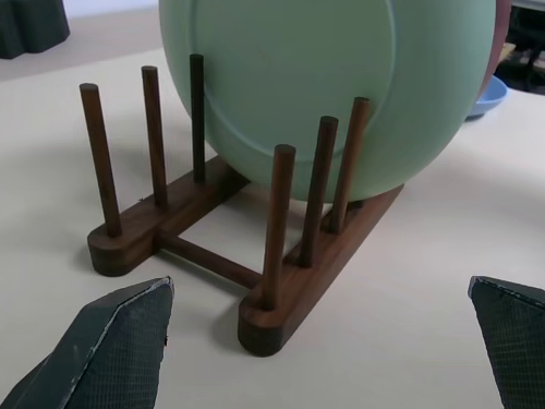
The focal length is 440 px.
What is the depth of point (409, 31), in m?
0.184
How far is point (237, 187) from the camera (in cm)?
30.9
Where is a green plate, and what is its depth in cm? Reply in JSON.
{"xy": [290, 56], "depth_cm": 21.7}
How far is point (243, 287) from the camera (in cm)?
22.5
